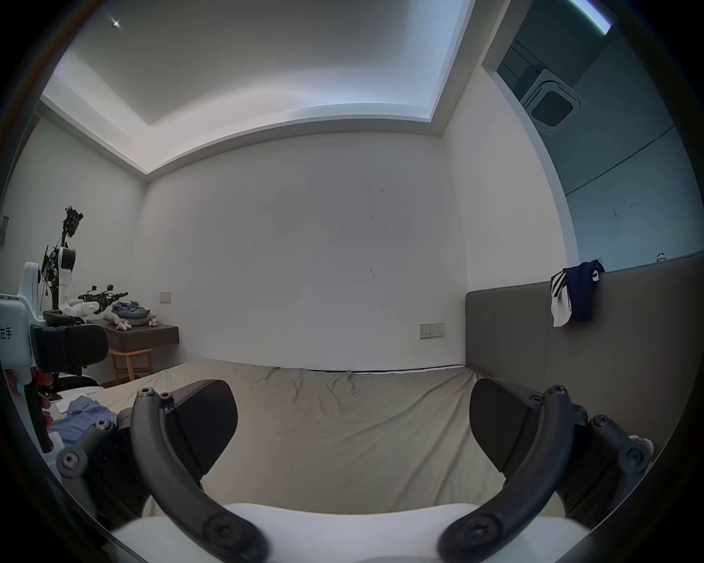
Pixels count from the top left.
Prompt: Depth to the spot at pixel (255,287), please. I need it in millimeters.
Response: Roughly 1355 millimeters from the viewpoint.

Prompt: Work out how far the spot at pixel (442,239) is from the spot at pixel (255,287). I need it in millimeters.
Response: Best guess: 1351 millimeters.

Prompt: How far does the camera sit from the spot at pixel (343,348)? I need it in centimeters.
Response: Around 131 centimeters.

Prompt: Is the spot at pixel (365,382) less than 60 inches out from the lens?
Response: Yes

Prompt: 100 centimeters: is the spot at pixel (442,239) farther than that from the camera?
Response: Yes

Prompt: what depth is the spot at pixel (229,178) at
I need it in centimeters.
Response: The depth is 144 centimeters.

